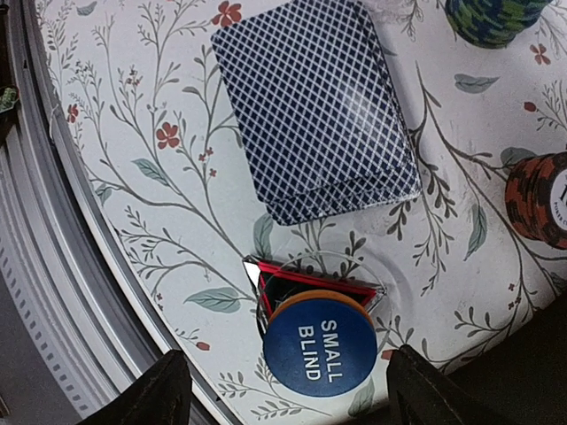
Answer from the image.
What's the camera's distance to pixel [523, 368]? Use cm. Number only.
11.2
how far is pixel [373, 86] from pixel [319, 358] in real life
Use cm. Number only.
11.0
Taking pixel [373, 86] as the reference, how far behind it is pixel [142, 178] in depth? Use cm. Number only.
5.4
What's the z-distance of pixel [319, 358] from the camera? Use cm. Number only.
11.4
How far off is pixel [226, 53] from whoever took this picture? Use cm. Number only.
12.0
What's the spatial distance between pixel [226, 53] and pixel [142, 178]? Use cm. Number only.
8.5
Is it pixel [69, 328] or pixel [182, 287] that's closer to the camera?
pixel [182, 287]
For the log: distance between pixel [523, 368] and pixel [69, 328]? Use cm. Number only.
30.8
